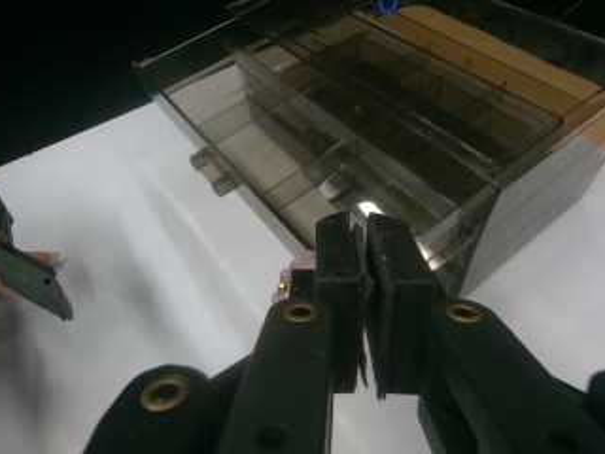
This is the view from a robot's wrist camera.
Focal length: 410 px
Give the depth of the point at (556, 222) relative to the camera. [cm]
27.1 cm

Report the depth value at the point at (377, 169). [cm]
22.3 cm

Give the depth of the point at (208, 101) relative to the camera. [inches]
12.1 in

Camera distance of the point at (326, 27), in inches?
13.2 in

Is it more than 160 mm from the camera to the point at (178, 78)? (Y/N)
Y

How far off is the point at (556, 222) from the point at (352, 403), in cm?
18.3 cm

